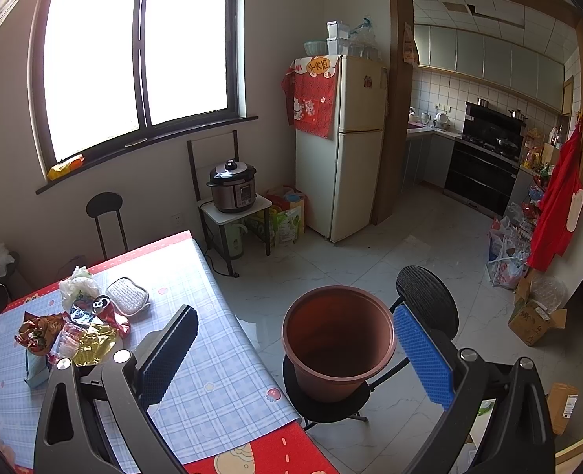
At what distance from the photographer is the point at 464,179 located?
243.4cm

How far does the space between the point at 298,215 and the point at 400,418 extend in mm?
1522

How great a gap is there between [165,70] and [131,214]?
0.969 metres

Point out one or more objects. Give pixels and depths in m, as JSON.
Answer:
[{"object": "brown bucket", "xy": [339, 344], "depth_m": 0.657}, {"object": "pressure cooker", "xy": [233, 187], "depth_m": 1.320}, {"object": "black stool", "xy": [327, 408], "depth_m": 0.561}, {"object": "fridge", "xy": [347, 147], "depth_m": 1.452}]

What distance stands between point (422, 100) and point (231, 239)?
3.363 metres

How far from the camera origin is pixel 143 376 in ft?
0.204

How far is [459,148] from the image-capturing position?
2.308 meters

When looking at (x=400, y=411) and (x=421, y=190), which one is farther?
(x=421, y=190)

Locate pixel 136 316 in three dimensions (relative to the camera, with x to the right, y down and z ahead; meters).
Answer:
(-0.371, 0.191, 0.472)

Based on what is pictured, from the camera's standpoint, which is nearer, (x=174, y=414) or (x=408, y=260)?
(x=174, y=414)

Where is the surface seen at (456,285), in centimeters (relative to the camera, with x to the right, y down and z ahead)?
(123.8, 36.3, 148.2)

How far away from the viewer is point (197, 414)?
1.014 feet

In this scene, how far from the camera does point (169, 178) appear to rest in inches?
54.97

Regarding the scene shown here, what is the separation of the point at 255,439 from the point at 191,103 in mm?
1789

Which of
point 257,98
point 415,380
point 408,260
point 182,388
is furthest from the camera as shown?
point 408,260

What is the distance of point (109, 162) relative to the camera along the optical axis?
1.065 m

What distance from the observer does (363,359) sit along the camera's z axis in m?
0.580

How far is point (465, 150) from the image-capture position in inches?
88.68
